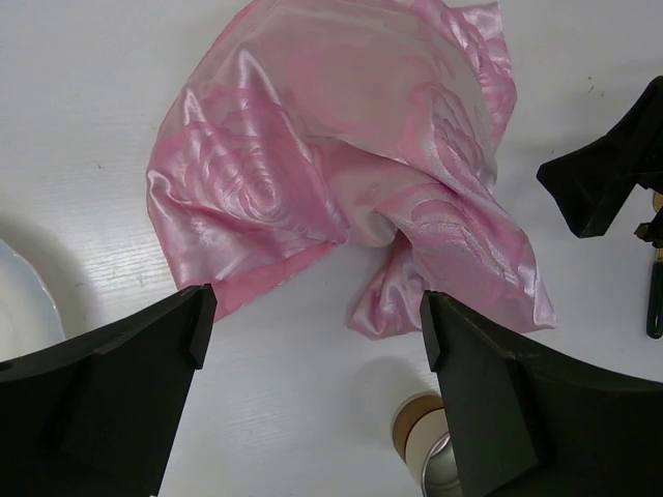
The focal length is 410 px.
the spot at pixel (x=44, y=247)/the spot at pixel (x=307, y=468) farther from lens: The spot at pixel (x=307, y=468).
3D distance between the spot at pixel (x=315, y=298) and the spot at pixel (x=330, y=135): 16.2 cm.
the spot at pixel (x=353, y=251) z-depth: 36.5 cm.
